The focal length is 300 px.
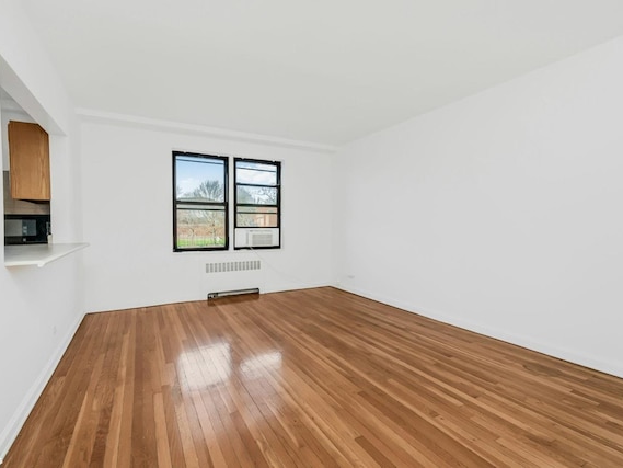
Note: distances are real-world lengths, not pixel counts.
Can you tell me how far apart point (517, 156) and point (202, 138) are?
4837mm

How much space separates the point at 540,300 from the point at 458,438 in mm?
2088

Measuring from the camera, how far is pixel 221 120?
4807 millimetres

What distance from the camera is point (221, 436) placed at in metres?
1.94

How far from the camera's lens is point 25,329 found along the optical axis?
2.23 metres

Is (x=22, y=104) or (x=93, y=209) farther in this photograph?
(x=93, y=209)

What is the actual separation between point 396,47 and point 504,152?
1.83 m

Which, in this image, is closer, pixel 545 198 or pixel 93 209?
pixel 545 198

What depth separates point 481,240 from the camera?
377 cm

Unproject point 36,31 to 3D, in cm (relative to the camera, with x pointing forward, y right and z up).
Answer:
(262, -232, 171)

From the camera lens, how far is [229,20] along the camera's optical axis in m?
2.46

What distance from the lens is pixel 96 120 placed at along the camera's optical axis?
4577 mm

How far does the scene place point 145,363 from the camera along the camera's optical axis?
299cm

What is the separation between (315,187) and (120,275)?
397 cm

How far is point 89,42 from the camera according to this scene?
2.79 m

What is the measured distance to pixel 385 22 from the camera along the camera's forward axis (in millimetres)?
2446

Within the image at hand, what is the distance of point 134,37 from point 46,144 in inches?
67.4

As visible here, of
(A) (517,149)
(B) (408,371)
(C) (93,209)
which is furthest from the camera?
(C) (93,209)

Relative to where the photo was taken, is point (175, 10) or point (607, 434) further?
point (175, 10)

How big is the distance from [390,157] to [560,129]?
249 cm

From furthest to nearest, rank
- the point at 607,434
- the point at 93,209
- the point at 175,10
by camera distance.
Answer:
the point at 93,209, the point at 175,10, the point at 607,434

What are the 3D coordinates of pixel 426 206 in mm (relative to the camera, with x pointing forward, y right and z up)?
(4514, 1741, 415)

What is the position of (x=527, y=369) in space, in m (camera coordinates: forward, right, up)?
(2.80, 2.04, -1.28)
